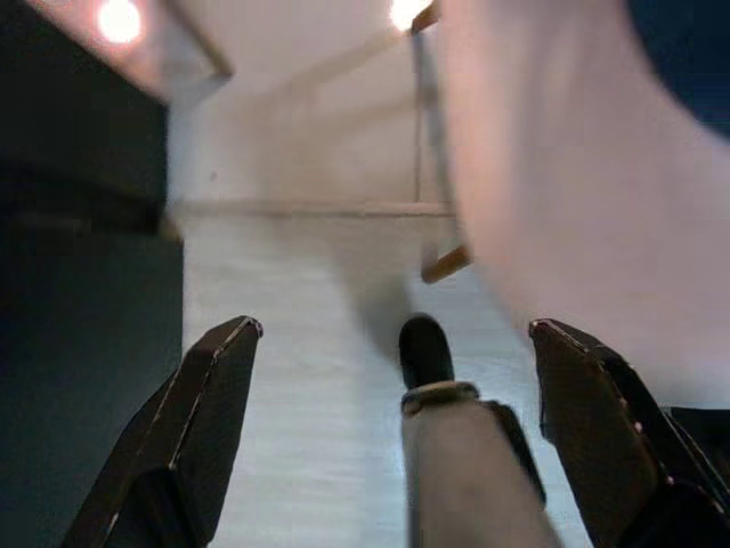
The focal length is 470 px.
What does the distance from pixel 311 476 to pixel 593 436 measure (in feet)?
2.018

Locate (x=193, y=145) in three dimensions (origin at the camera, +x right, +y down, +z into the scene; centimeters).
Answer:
(-23.3, -16.6, 61.5)

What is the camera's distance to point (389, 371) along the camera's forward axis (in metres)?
0.616

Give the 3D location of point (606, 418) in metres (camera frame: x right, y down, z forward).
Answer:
(0.041, 0.026, 0.079)

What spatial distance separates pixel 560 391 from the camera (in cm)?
9.6

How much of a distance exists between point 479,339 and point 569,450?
1.778 ft

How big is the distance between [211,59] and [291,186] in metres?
0.201

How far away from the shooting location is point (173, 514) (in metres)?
0.070

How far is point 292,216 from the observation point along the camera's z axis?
2.032 feet

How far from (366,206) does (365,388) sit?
0.805ft

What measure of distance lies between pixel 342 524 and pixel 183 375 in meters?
0.635

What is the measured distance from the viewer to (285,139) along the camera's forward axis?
0.625 metres

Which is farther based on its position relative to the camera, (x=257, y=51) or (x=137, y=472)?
(x=257, y=51)

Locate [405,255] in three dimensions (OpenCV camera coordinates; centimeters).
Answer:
(5.1, -2.0, 62.1)

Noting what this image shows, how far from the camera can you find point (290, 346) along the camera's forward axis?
61.8 cm

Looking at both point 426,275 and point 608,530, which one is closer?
point 608,530

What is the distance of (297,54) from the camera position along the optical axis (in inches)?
24.56

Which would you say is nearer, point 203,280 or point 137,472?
point 137,472

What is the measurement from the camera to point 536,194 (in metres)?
0.206

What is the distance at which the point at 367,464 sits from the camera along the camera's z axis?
61.8 centimetres

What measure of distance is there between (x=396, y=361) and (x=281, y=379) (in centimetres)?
15.6
